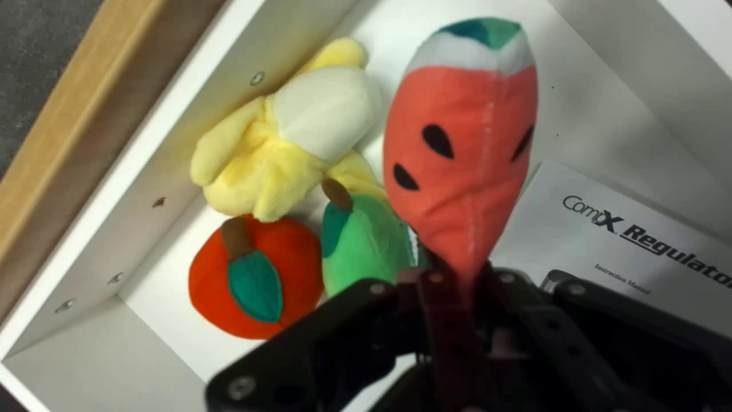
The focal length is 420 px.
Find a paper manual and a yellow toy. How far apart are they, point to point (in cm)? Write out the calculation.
Paper manual: pixel (583, 232), depth ≈ 24.4 cm
Yellow toy: pixel (278, 146), depth ≈ 22.6 cm
Offset in the image plane ≈ 18.0 cm
Depth offset = 24.4 - 22.6 = 1.8 cm
Straight-line distance = √(offset in the image plane² + depth offset²) = √(18.0² + 1.8²) = 18.1 cm
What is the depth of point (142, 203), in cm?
23.4
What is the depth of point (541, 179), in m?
0.245
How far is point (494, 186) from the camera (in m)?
0.126
